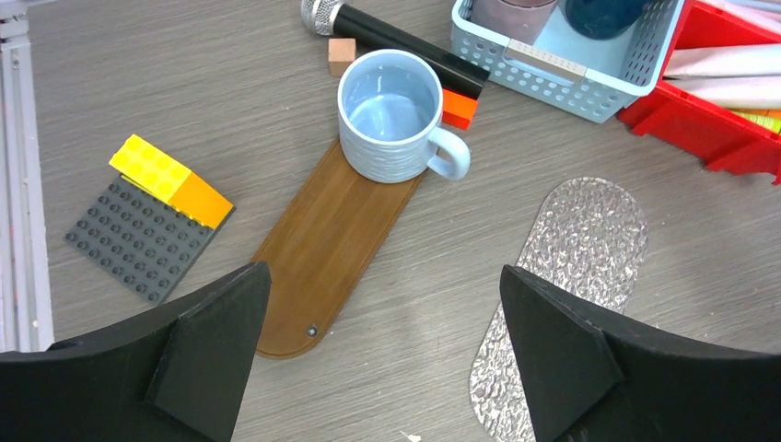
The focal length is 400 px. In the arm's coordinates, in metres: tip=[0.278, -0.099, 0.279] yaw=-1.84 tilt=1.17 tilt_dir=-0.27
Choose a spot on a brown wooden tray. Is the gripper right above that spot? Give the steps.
Brown wooden tray: at (326, 237)
Where the gripper would land: (385, 316)
Gap right in the picture ≈ -0.058 m
Gap up in the picture ≈ 0.076 m
Picture right, in the arm's axes = (cos(yaw), sin(yaw)) = (cos(-1.84), sin(-1.84)) = (-0.266, -0.964)
Picture up, in the arm's axes = (-sin(yaw), cos(yaw)) = (0.964, -0.266)
Move = gap right * picture right + gap up * picture up = -0.058 * (-0.266, -0.964) + 0.076 * (0.964, -0.266) = (0.089, 0.036) m
Target = tip + move = (0.278, -0.099) + (0.089, 0.036) = (0.367, -0.063) m
Distance to move = sqrt(0.089^2 + 0.036^2) = 0.096 m
Lined up (within 0.02 m)? 0.096 >= 0.02, so no
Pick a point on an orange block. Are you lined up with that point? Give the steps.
Orange block: at (196, 200)
Where the gripper would land: (385, 316)
Gap right in the picture ≈ -0.169 m
Gap up in the picture ≈ 0.098 m
Picture right, in the arm's axes = (cos(yaw), sin(yaw)) = (cos(-1.84), sin(-1.84)) = (-0.266, -0.964)
Picture up, in the arm's axes = (-sin(yaw), cos(yaw)) = (0.964, -0.266)
Move = gap right * picture right + gap up * picture up = -0.169 * (-0.266, -0.964) + 0.098 * (0.964, -0.266) = (0.139, 0.137) m
Target = tip + move = (0.278, -0.099) + (0.139, 0.137) = (0.417, 0.038) m
Distance to move = sqrt(0.139^2 + 0.137^2) = 0.195 m
Lined up (within 0.02 m)? 0.195 >= 0.02, so no
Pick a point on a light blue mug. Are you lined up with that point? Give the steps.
Light blue mug: at (386, 154)
Where the gripper would land: (385, 316)
Gap right in the picture ≈ 0.001 m
Gap up in the picture ≈ 0.130 m
Picture right, in the arm's axes = (cos(yaw), sin(yaw)) = (cos(-1.84), sin(-1.84)) = (-0.266, -0.964)
Picture up, in the arm's axes = (-sin(yaw), cos(yaw)) = (0.964, -0.266)
Move = gap right * picture right + gap up * picture up = 0.001 * (-0.266, -0.964) + 0.130 * (0.964, -0.266) = (0.125, -0.036) m
Target = tip + move = (0.278, -0.099) + (0.125, -0.036) = (0.403, -0.135) m
Distance to move = sqrt(0.125^2 + (-0.036)^2) = 0.130 m
Lined up (within 0.02 m)? 0.130 >= 0.02, so no
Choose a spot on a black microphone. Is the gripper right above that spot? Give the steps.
Black microphone: at (332, 17)
Where the gripper would land: (385, 316)
Gap right in the picture ≈ -0.061 m
Gap up in the picture ≈ 0.325 m
Picture right, in the arm's axes = (cos(yaw), sin(yaw)) = (cos(-1.84), sin(-1.84)) = (-0.266, -0.964)
Picture up, in the arm's axes = (-sin(yaw), cos(yaw)) = (0.964, -0.266)
Move = gap right * picture right + gap up * picture up = -0.061 * (-0.266, -0.964) + 0.325 * (0.964, -0.266) = (0.330, -0.028) m
Target = tip + move = (0.278, -0.099) + (0.330, -0.028) = (0.608, -0.127) m
Distance to move = sqrt(0.330^2 + (-0.028)^2) = 0.331 m
Lined up (within 0.02 m)? 0.331 >= 0.02, so no
